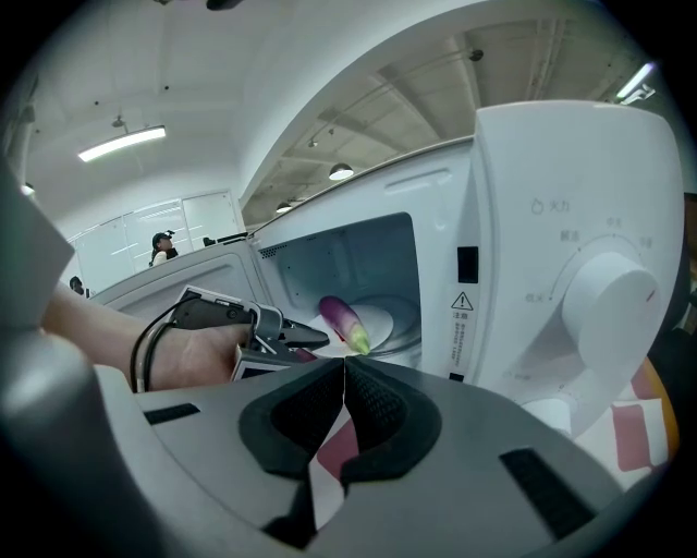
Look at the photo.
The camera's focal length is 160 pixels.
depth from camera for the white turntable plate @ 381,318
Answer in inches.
Roughly 11.5 in.
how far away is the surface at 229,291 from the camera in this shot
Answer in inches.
The surface at 229,291 sits about 10.4 in away.
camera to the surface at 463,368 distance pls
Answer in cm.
It's 10.4 cm away.
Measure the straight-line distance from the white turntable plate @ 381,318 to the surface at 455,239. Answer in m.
That's roughly 0.231 m.
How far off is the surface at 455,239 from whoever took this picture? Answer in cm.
The surface at 455,239 sits about 8.5 cm away.
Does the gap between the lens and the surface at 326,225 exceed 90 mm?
yep
